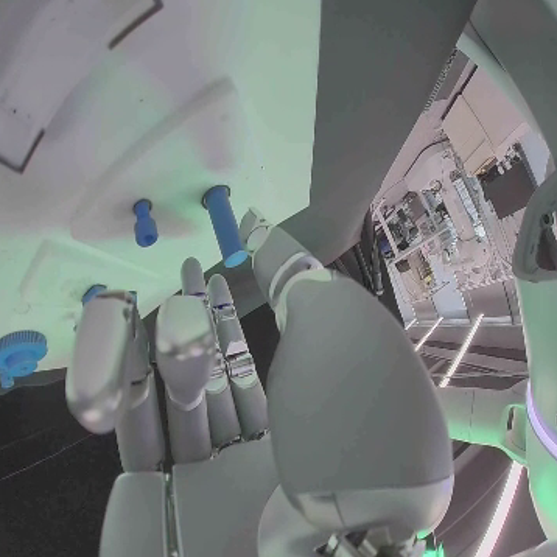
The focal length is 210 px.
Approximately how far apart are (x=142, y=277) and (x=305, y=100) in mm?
177

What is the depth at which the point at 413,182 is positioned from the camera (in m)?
2.182

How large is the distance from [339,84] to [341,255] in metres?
0.587

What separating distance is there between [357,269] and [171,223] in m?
0.653

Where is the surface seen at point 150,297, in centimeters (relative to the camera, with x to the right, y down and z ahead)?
(-14.7, 1.4, 21.3)

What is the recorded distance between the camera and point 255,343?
0.664 meters

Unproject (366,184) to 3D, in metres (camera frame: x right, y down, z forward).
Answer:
(0.127, -0.113, 0.283)

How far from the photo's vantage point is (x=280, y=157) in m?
0.154

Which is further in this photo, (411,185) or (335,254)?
(411,185)

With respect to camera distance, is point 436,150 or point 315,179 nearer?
point 315,179

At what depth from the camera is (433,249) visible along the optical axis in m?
2.879

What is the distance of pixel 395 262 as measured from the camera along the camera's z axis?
291.0 centimetres

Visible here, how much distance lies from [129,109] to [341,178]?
0.217 meters

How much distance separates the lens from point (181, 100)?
3.10 inches

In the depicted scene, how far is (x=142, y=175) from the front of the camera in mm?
96

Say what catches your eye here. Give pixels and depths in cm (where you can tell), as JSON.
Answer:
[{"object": "gear", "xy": [17, 355]}, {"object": "shorter peg", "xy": [145, 221], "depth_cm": 10.4}, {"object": "board", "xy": [150, 81]}]

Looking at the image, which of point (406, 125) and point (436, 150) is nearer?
point (406, 125)

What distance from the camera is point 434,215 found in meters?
2.793
